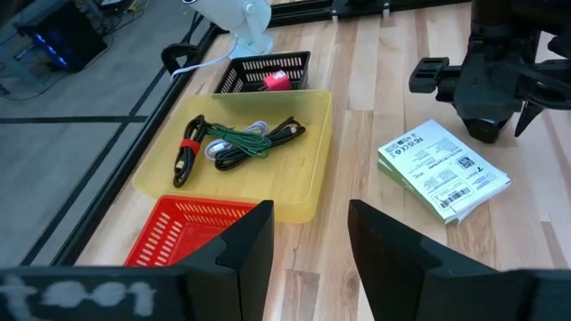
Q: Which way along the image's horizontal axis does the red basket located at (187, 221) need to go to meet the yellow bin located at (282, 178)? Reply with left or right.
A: Right
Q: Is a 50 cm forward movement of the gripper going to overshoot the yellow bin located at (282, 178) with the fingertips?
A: Yep
